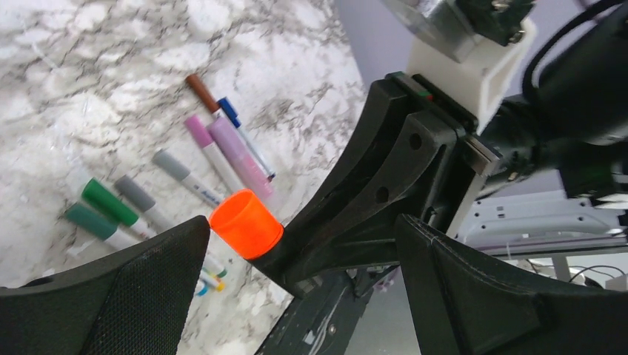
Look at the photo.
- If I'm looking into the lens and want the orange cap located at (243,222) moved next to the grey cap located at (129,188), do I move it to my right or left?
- right
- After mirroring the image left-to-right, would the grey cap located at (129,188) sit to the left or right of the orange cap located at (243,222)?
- right
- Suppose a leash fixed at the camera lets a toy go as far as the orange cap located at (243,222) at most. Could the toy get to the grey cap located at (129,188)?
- no
